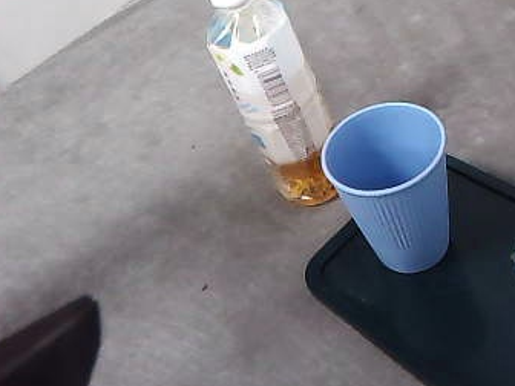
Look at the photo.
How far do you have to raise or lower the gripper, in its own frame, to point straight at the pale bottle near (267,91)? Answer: Down by 65 mm
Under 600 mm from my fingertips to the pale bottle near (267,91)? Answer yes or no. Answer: Yes
